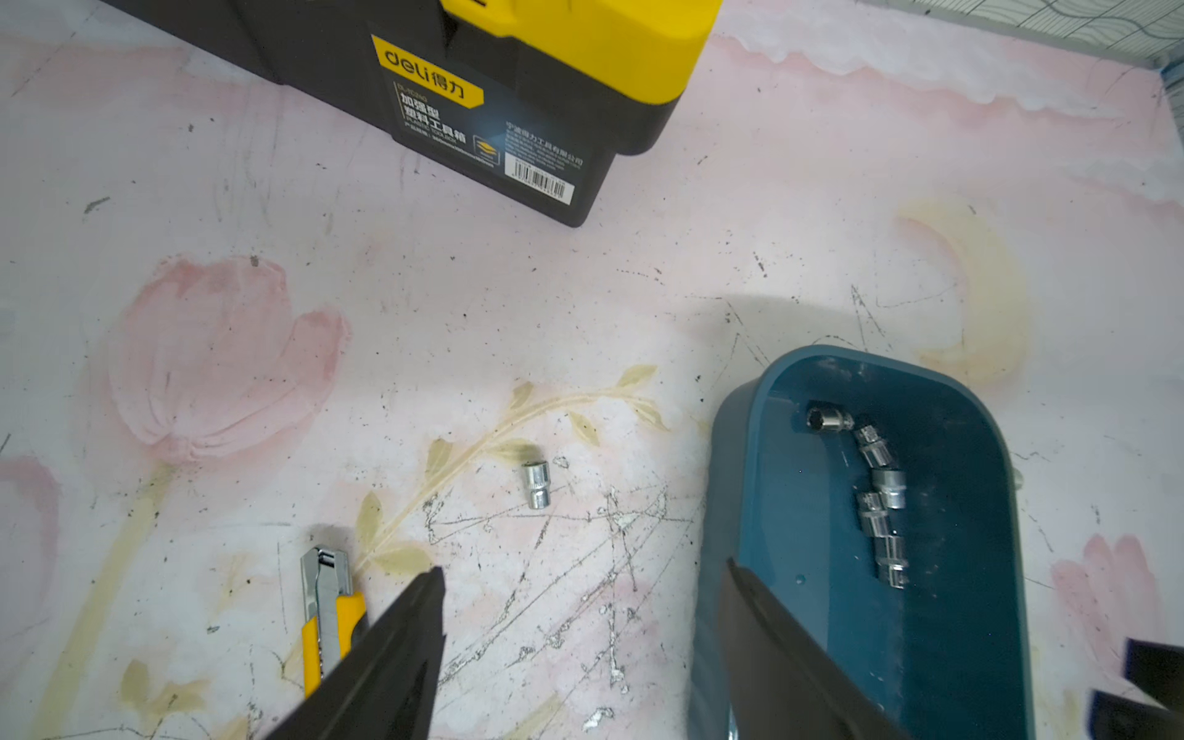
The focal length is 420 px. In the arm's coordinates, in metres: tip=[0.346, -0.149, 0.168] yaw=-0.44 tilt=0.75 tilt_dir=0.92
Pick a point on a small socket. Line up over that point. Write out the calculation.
Small socket: pixel (534, 485)
Going straight down, the gripper lands at: (533, 526)
Error right in the picture ≈ -0.001 m
Error up in the picture ≈ 0.022 m
Picture right, in the arm's axes = (cos(yaw), sin(yaw)) = (cos(-0.44), sin(-0.44)) = (0.905, -0.426)
Picture up, in the arm's axes = (-sin(yaw), cos(yaw)) = (0.426, 0.905)
Move = error right * picture right + error up * picture up = -0.001 * (0.905, -0.426) + 0.022 * (0.426, 0.905) = (0.008, 0.020) m
Goal = tip + move = (0.346, -0.149) + (0.008, 0.020) = (0.354, -0.129) m
Distance to move = sqrt(0.008^2 + 0.020^2) = 0.022 m
Lined up to begin with (within 0.02 m)? 0.022 >= 0.02, so no
